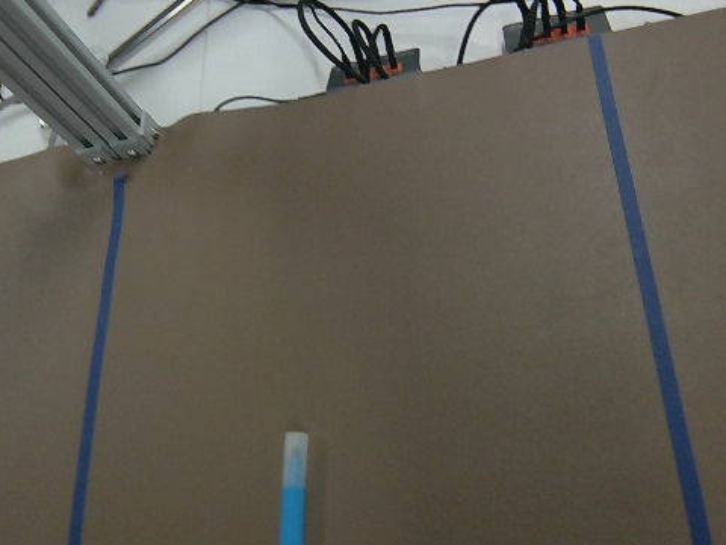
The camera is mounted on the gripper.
Is the surface at x=242, y=41 further back in the scene than the surface at x=707, y=356? Yep
Which object lies further away from the lens, the surface at x=537, y=56 or the surface at x=679, y=460? The surface at x=537, y=56 is the more distant one.
What is the distance between the surface at x=117, y=65 and the surface at x=198, y=212, measured point to point? Just about 30.0 centimetres.
Work out which of the surface at x=198, y=212 and the surface at x=117, y=65 is closer to the camera. The nearer one is the surface at x=198, y=212.
Distance of the surface at x=76, y=474 from the lens? 46.2 centimetres.
Judging from the image, how far is the surface at x=242, y=41 from the surface at x=76, y=474? Looks like 42.9 centimetres.
